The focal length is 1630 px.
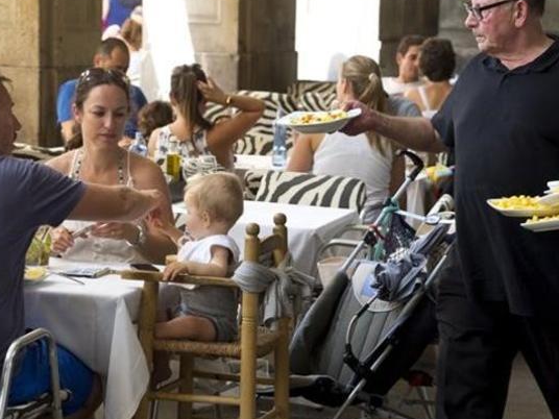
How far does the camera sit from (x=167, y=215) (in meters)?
5.59

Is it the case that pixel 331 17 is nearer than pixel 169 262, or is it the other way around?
pixel 169 262

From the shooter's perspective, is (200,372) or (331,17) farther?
(331,17)

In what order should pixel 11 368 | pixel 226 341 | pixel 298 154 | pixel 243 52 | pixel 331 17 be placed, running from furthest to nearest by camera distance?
1. pixel 331 17
2. pixel 243 52
3. pixel 298 154
4. pixel 226 341
5. pixel 11 368

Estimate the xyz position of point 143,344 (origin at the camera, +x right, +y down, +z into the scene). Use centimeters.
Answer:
(-38, 38, 459)

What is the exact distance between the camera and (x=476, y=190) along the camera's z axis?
4.58 m

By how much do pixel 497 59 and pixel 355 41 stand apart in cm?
1199

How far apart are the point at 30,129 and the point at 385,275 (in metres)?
4.66

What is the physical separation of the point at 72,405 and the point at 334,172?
3.02 meters

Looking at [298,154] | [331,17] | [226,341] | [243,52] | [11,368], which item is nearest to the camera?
[11,368]

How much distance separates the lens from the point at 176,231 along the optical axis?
219 inches

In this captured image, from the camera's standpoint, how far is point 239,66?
12.3 m

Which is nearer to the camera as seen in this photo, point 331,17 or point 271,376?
point 271,376

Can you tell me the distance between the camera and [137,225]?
17.4 feet

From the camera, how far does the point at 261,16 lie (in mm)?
12582

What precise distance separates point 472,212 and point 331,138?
293 cm

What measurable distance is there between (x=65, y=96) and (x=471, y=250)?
4.75m

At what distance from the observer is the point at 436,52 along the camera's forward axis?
10010 millimetres

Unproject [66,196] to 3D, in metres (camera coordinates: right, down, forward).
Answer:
(-0.57, -0.03, 4.41)

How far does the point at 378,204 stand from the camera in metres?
5.98

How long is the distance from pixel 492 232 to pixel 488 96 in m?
0.39

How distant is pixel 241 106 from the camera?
8054 mm

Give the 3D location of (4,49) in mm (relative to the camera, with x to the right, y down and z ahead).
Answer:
(-1580, -920, 9449)
